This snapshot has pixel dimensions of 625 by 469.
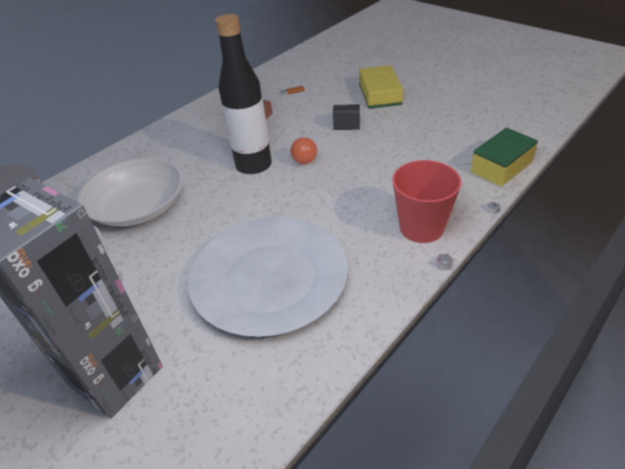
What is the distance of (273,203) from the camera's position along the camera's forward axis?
29.77 inches

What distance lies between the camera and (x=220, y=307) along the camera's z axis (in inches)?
23.90

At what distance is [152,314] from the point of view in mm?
621

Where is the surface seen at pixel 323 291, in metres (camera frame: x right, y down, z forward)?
(0.013, 0.068, 0.612)

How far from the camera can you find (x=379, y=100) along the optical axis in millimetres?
919

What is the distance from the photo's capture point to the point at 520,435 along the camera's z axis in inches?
13.25

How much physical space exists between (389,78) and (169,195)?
0.454 metres

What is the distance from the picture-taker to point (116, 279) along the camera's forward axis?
46.4cm

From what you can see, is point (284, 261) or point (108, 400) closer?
point (108, 400)

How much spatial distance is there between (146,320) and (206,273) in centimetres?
9.0

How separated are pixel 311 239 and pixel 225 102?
9.27 inches

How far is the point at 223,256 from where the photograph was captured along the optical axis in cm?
67.0

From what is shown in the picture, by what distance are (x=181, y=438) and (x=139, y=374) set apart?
82 mm

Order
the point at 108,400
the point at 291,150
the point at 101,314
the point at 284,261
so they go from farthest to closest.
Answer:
the point at 291,150
the point at 284,261
the point at 108,400
the point at 101,314

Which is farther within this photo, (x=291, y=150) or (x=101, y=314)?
(x=291, y=150)

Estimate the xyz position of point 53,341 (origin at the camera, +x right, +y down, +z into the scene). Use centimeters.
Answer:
(-21.8, 9.0, 43.7)

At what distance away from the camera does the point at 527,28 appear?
113.5cm

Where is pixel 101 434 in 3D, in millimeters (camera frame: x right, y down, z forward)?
(-209, 198, 515)

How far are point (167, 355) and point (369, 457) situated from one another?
94.3 centimetres

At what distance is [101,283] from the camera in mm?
451

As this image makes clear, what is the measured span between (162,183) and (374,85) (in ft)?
1.360

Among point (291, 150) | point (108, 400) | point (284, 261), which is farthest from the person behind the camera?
point (291, 150)
